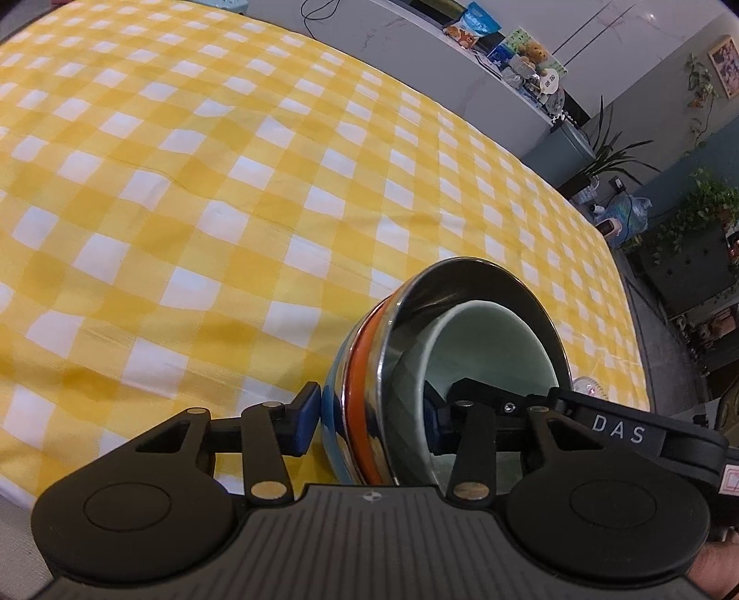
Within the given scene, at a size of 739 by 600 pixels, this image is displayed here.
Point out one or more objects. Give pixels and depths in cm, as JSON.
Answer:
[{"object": "pale green bowl", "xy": [489, 350], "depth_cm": 16.9}, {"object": "tablecloth", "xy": [230, 184], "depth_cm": 22.3}]

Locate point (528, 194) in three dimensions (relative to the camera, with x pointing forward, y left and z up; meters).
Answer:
(0.488, -0.249, 0.181)

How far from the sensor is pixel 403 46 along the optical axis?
1237 millimetres

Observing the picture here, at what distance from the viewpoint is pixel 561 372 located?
16.3 cm

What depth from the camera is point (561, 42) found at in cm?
120.4

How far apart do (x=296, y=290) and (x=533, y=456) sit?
17.3 cm

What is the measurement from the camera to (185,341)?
0.167 m

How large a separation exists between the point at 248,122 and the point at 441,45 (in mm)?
1464

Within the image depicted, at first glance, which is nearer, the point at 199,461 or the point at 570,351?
the point at 199,461

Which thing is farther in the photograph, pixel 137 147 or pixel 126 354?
pixel 137 147

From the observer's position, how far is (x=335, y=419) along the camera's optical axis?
0.119m

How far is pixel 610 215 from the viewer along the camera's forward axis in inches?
76.98

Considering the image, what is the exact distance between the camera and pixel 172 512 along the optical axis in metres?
0.047

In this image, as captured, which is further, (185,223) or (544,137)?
(544,137)

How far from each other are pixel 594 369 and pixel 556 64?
181.9cm

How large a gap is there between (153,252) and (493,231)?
340 mm

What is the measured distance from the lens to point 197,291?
0.597 ft

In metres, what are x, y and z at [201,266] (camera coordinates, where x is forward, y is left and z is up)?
(0.189, 0.102, 0.025)
